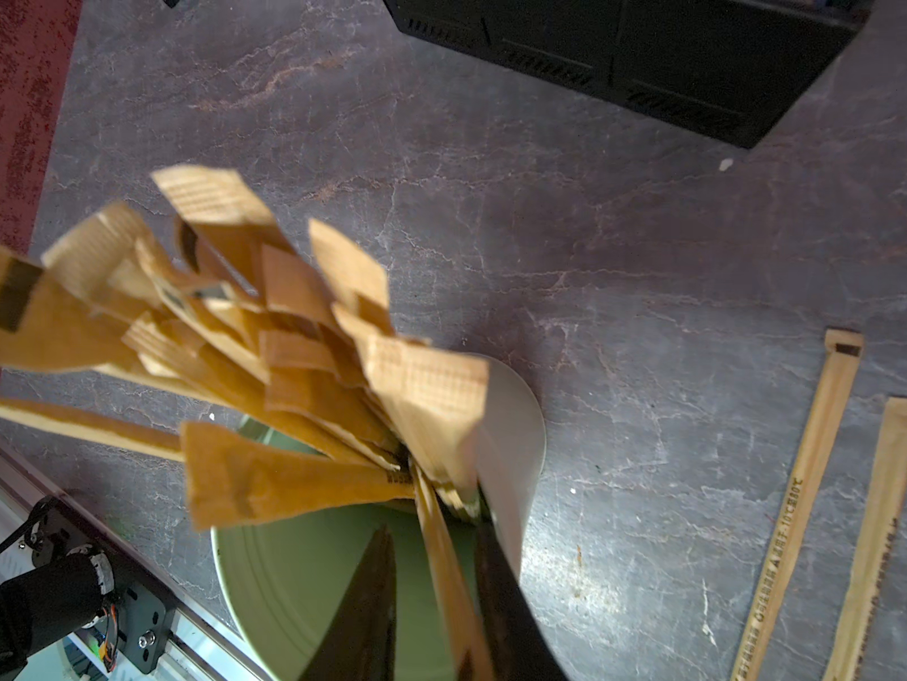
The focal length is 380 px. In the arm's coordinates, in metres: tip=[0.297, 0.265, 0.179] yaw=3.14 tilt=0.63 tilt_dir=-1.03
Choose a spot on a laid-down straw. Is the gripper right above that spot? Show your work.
Laid-down straw: at (842, 341)
Where the gripper would land: (528, 437)
Offset right in the picture ≈ 0.159 m
Offset up in the picture ≈ 0.055 m
Picture right, in the arm's axes = (cos(yaw), sin(yaw)) = (cos(3.14), sin(3.14)) = (-1.000, 0.002)
Picture up, in the arm's axes = (-sin(yaw), cos(yaw)) = (-0.002, -1.000)
Move = offset right · picture right + offset up · picture up = 0.159 · (-1.000, 0.002) + 0.055 · (-0.002, -1.000) = (-0.159, -0.055) m
Goal = tip + move = (0.297, 0.265) + (-0.159, -0.055) = (0.138, 0.210) m
Distance to move = √((-0.159)² + (-0.055)²) = 0.168 m
Lined up (within 0.02 m)? 0.168 ≥ 0.02, so no
